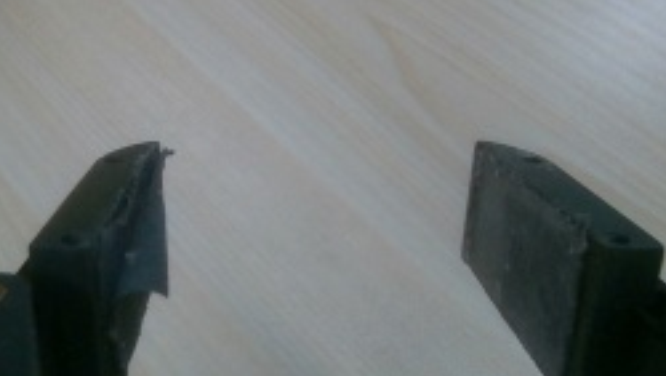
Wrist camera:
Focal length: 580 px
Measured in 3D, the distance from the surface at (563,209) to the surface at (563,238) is 0.004 m.
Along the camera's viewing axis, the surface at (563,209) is 0.082 m out.
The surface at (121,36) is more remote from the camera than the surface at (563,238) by 0.141 m.
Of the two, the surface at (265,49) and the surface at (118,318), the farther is the surface at (265,49).
